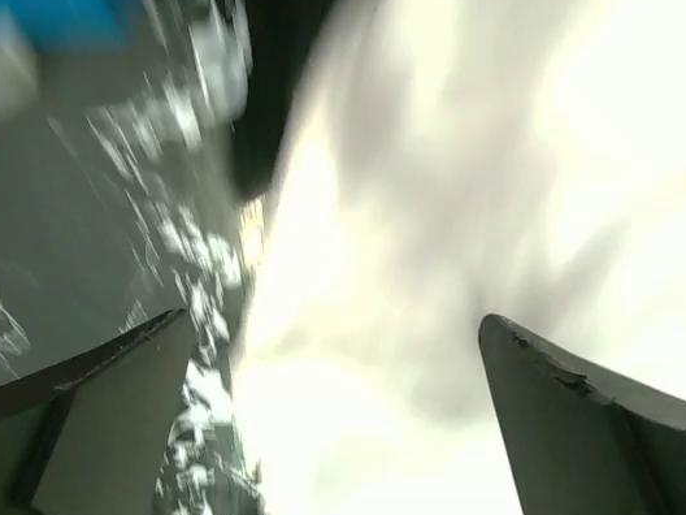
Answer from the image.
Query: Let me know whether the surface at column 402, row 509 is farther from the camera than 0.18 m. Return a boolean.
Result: true
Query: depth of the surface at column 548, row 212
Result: ~0.171 m
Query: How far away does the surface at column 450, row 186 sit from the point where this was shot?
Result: ~0.167 m
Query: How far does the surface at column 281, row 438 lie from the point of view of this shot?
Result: ~0.244 m
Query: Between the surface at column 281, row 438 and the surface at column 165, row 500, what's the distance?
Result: ~0.091 m
